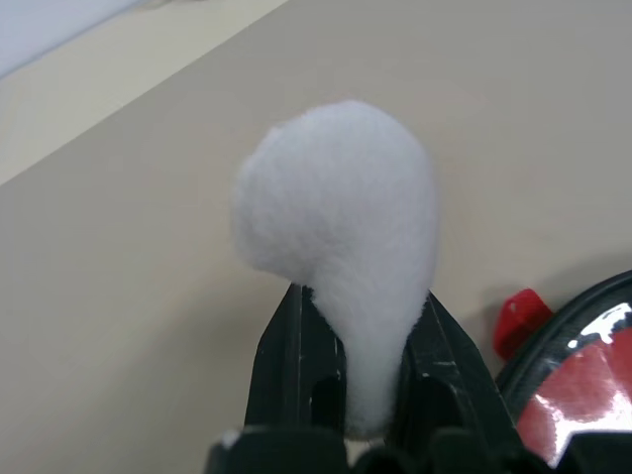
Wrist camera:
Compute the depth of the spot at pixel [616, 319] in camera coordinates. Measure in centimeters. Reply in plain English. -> The spot at pixel [616, 319] sits 13.1 centimeters from the camera.
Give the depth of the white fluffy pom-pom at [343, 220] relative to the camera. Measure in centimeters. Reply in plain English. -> Along the camera's viewing axis, the white fluffy pom-pom at [343, 220] is 6.2 centimeters out.
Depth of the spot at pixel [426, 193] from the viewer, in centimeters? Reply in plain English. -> Seen from the camera, the spot at pixel [426, 193] lies at a depth of 6.5 centimeters.
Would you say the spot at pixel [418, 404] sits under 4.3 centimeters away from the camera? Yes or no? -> No
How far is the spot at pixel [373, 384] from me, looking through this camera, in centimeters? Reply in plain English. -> Judging by eye, the spot at pixel [373, 384] is 6.5 centimeters from the camera.
